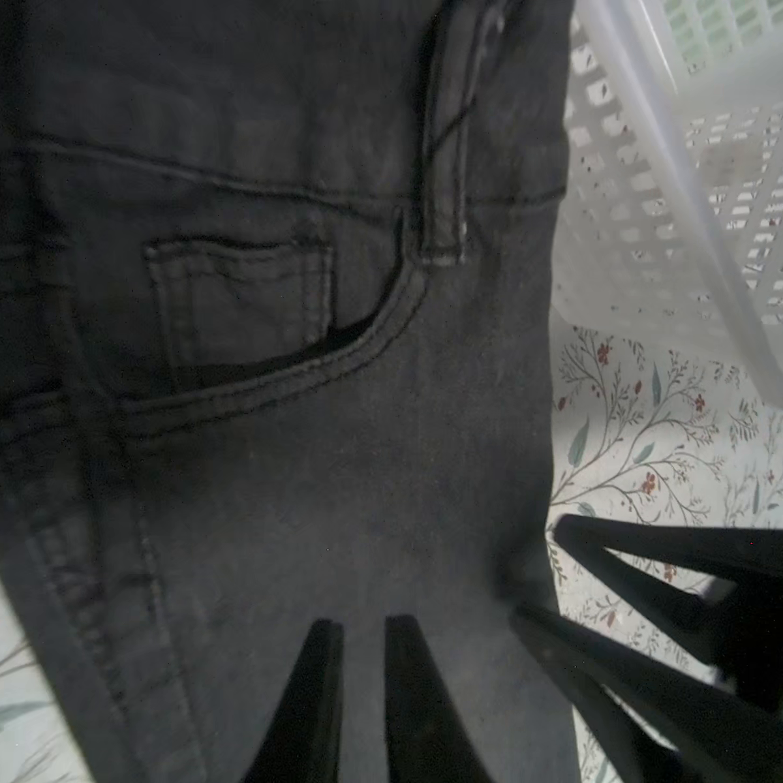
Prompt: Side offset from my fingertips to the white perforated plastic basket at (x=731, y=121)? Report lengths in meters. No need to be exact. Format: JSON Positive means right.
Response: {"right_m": 0.22}

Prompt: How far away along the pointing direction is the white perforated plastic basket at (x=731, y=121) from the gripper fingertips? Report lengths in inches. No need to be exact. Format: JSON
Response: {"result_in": 9}

